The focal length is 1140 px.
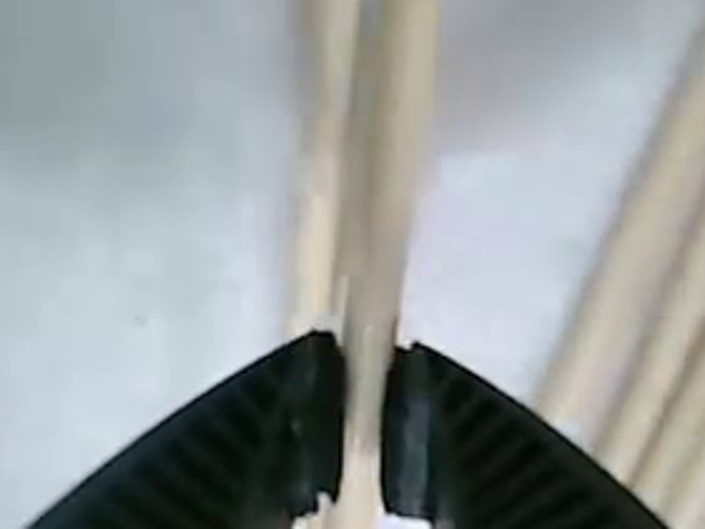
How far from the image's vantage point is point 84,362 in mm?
165

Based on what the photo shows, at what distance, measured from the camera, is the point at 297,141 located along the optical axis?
151 millimetres

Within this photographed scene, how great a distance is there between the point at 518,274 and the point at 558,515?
59 mm

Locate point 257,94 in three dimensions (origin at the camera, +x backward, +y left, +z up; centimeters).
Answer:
(-14.8, 1.2, 2.2)

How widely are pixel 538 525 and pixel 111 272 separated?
0.078 m

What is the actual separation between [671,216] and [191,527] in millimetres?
85

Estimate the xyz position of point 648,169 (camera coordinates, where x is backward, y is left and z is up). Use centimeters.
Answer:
(-15.3, -4.0, 1.3)

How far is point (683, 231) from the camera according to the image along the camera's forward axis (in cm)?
15.7

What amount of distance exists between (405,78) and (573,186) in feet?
0.092

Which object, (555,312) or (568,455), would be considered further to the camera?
(555,312)

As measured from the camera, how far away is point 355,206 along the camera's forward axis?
15.4cm

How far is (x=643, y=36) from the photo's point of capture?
146 mm

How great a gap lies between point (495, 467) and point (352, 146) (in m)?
0.055

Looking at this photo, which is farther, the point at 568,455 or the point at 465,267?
the point at 465,267

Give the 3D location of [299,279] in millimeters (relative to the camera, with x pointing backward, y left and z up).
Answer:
(-160, 7, -2)

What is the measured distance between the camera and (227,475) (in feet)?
0.362

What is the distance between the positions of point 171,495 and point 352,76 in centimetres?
6.4

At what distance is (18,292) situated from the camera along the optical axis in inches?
6.30

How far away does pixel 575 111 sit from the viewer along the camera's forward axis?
0.491 ft

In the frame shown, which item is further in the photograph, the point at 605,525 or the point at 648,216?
the point at 648,216

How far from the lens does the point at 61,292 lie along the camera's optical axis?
0.525 feet
